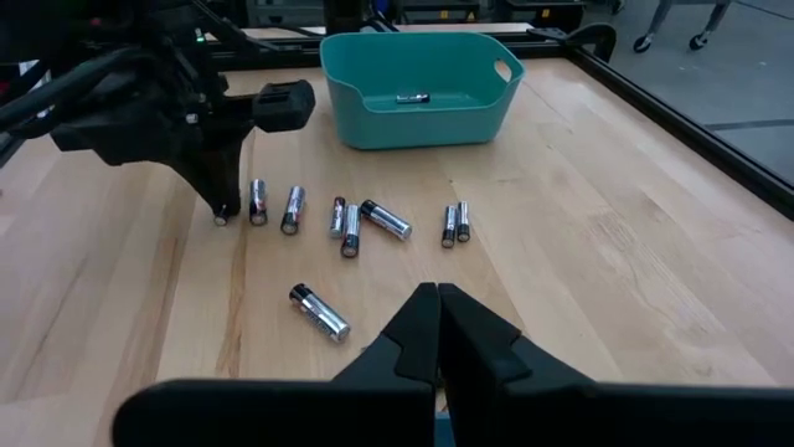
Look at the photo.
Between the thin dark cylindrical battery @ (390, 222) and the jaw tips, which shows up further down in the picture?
the jaw tips

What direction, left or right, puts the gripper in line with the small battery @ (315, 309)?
left

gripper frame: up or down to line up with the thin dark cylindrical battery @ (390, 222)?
down

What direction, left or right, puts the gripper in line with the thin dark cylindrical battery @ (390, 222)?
left

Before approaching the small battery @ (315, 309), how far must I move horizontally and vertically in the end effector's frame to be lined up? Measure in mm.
67 millimetres to the left; 89 millimetres down

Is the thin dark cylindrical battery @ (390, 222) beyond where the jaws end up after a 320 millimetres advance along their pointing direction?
no

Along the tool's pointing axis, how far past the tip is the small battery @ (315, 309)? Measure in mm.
133 millimetres

